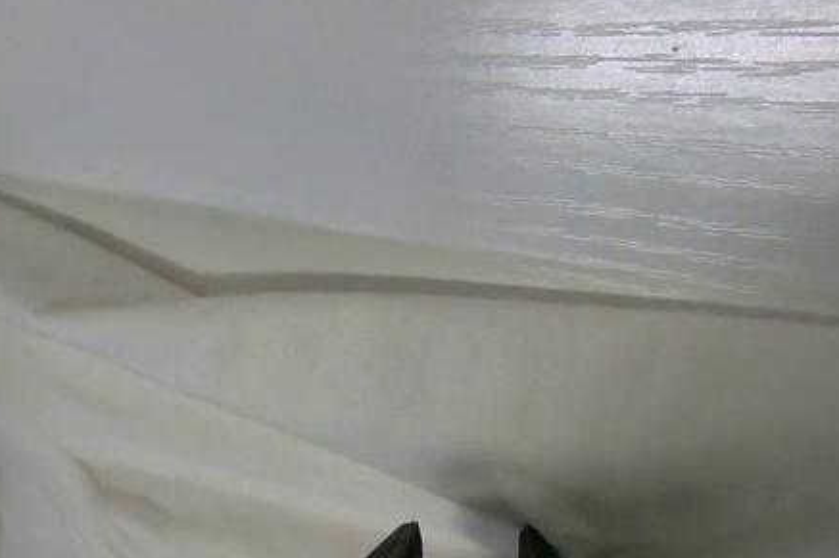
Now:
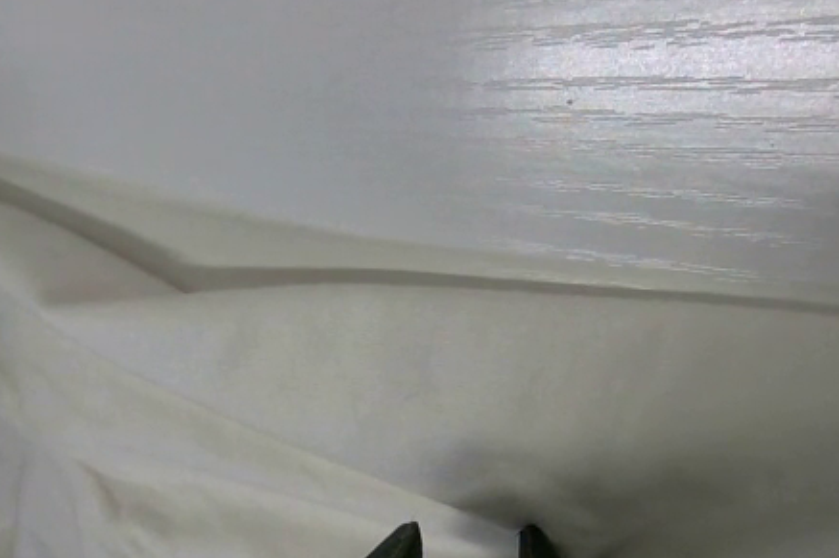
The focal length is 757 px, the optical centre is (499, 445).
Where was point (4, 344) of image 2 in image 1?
out of view
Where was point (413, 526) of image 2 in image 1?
moved
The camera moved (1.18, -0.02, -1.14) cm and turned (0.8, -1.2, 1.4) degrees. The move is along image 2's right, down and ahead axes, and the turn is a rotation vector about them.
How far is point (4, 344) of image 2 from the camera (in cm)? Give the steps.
In image 1: out of view, so can't triangulate
Estimated depth ≈ 23.5 cm
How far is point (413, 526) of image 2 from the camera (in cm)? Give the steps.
In image 1: it moved, so can't triangulate
Estimated depth ≈ 15.3 cm
